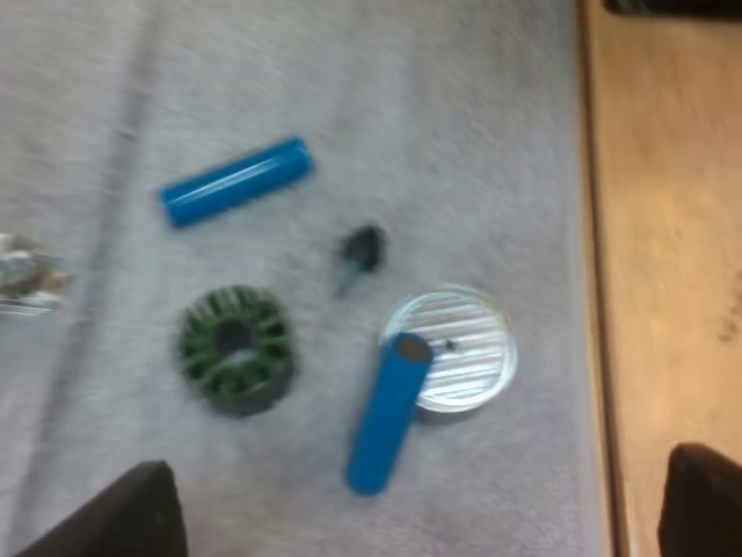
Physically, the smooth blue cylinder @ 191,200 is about 65 millimeters in length.
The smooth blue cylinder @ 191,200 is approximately 18 millimeters in width.
